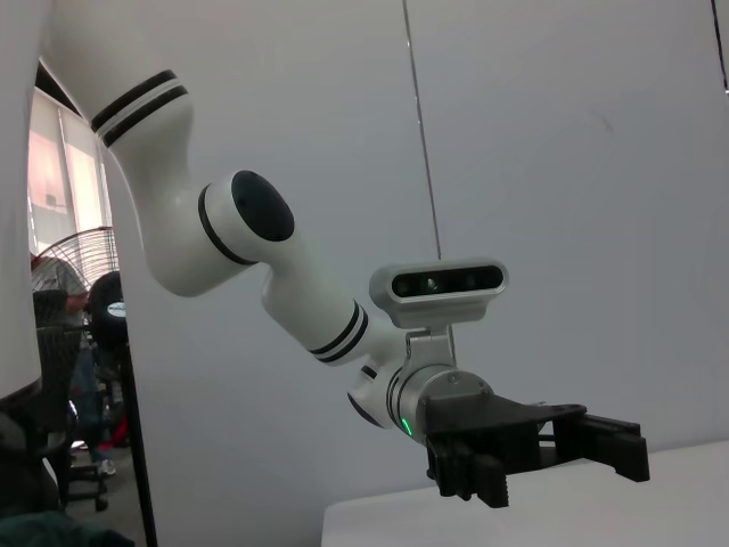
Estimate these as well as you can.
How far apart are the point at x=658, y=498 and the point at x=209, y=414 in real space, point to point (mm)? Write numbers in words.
five hundred thirty-four millimetres

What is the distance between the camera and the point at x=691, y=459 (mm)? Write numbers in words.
eight hundred fifty-five millimetres

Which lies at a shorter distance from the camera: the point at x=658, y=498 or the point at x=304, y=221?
the point at x=658, y=498

